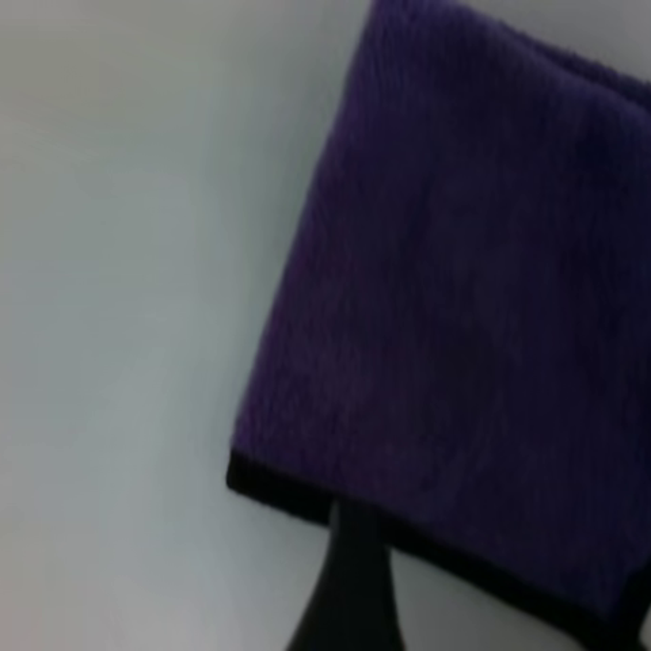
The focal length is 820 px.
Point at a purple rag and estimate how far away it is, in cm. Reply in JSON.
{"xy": [482, 362], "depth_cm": 19.7}
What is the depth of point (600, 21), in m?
0.205
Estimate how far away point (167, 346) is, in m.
0.209
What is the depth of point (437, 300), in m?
0.195
